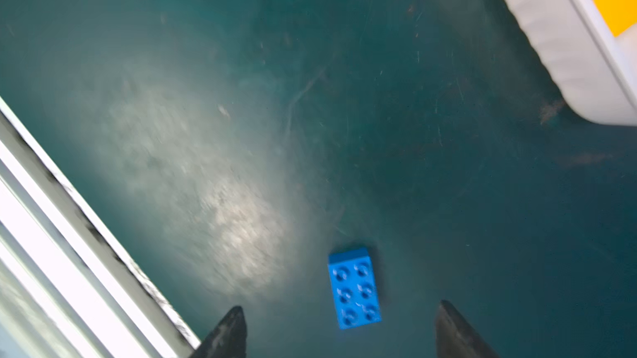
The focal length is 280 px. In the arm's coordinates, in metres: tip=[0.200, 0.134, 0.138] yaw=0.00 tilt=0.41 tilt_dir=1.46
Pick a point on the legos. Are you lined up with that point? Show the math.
Legos: pixel (355, 290)
Spot straight below the gripper: (324, 219)
Gap right in the image ≈ 0.023 m
Gap up in the image ≈ -0.046 m
Image right, in the arm's axes = (cos(yaw), sin(yaw)) = (cos(0.00), sin(0.00)) = (1.000, 0.000)
Image up, in the arm's axes = (-sin(yaw), cos(yaw)) = (0.000, 1.000)
Move = gap right × image right + gap up × image up = 0.023 × (1.000, 0.000) + (-0.046) × (0.000, 1.000) = (0.023, -0.046) m
Target = tip + move = (0.200, 0.134) + (0.023, -0.046) = (0.223, 0.088) m
Distance to move = √(0.023² + (-0.046)²) = 0.051 m
Lined up (within 0.02 m)? 0.051 ≥ 0.02, so no
